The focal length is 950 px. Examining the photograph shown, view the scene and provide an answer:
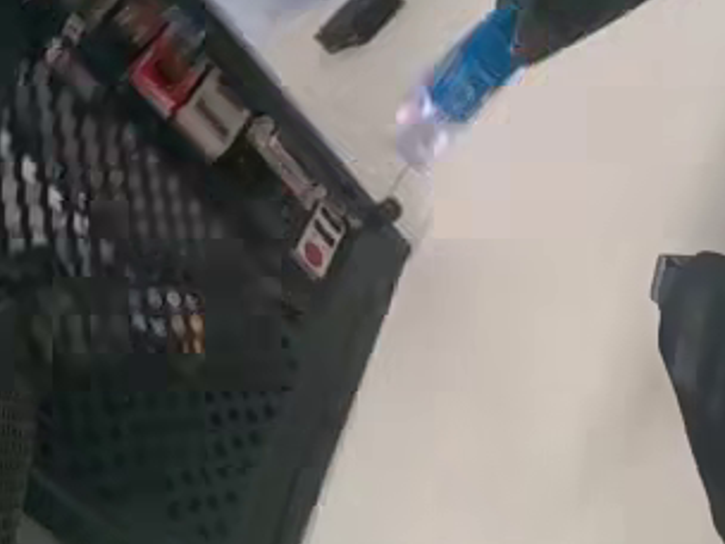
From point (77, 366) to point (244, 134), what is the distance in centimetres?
11.4

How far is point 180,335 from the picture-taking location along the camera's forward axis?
27.9cm

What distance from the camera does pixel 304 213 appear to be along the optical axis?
34.0cm

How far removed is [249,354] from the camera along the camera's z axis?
297 millimetres

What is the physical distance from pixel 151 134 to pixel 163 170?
0.041ft

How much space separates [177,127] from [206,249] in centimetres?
4.2

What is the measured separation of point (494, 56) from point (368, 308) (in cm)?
19.2

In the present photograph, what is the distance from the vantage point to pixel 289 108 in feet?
1.158

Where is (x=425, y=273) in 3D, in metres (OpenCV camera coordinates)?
(0.023, 0.000, 0.361)

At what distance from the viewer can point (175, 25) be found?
317mm

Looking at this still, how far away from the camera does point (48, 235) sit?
25.2cm

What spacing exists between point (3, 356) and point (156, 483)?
0.179 metres

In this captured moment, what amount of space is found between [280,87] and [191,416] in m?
0.138

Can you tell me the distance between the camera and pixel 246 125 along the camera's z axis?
13.02 inches

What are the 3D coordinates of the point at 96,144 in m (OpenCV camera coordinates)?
(-0.080, -0.038, 0.275)

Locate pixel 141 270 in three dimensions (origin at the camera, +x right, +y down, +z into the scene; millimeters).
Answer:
(-65, 0, 275)

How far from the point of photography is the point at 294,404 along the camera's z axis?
305 mm

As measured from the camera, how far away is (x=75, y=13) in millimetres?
283
